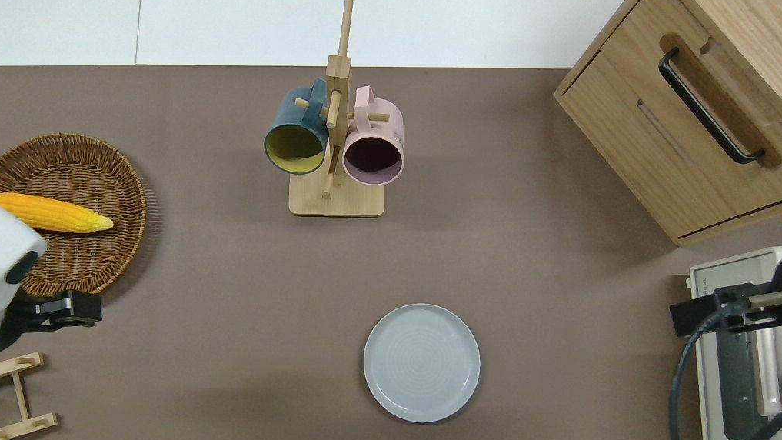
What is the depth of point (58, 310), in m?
0.511
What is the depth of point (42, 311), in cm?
50.6
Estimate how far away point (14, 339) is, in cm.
47.6
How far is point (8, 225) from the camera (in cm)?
42.6
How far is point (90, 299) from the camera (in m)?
0.549
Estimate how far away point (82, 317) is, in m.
0.528
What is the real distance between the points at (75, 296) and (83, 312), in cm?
1.9
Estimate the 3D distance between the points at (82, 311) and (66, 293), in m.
0.025
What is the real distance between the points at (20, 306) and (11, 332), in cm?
2.4
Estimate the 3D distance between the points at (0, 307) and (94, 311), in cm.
13.0
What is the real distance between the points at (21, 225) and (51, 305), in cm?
10.5
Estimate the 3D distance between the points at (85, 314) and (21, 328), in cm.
6.0
